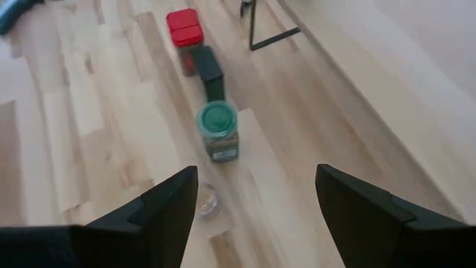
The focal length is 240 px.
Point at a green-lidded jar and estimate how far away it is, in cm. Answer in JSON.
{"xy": [217, 120], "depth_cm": 26.8}
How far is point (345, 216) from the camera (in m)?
0.083
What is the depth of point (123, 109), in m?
0.396
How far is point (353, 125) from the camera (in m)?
0.381
